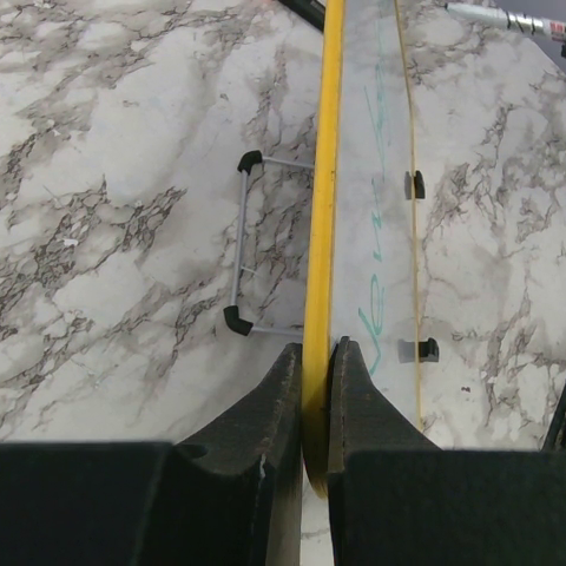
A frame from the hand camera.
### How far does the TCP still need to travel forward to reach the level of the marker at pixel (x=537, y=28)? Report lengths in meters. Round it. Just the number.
0.23

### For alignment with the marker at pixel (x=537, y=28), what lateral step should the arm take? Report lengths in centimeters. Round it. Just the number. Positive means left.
-12

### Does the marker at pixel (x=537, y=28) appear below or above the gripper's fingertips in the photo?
above

